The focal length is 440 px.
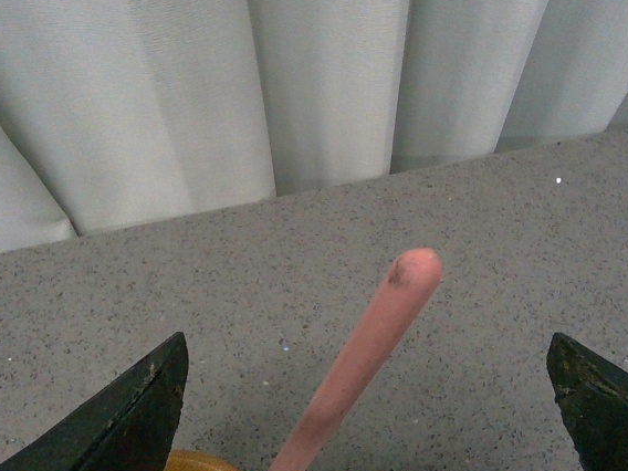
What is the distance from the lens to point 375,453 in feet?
0.809

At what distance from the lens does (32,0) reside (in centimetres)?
24.6

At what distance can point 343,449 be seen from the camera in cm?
24.9

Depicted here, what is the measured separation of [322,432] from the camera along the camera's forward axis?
0.309 ft

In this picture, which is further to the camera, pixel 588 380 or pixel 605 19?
pixel 605 19

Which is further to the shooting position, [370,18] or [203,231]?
[203,231]

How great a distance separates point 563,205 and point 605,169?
0.071 m

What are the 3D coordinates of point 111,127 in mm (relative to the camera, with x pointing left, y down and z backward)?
(141, -75, -308)

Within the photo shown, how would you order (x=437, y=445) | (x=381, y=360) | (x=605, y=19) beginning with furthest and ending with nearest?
(x=605, y=19) → (x=437, y=445) → (x=381, y=360)

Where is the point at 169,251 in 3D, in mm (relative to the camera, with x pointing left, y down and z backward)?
(113, 13, -346)

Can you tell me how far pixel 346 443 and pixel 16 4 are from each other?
31.0 centimetres

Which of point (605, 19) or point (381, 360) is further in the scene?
point (605, 19)

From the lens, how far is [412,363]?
0.282m

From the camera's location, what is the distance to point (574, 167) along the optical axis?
0.402 m

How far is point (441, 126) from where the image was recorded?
0.426 metres

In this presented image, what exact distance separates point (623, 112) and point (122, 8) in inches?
20.04

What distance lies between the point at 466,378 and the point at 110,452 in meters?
0.248

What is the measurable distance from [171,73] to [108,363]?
0.621 ft

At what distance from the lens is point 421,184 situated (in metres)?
0.392

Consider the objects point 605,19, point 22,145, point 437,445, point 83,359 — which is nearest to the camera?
point 437,445

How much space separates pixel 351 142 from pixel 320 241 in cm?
9.6

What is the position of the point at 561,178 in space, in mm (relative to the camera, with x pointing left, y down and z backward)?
(-224, -52, -393)

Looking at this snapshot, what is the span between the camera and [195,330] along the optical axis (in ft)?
0.986
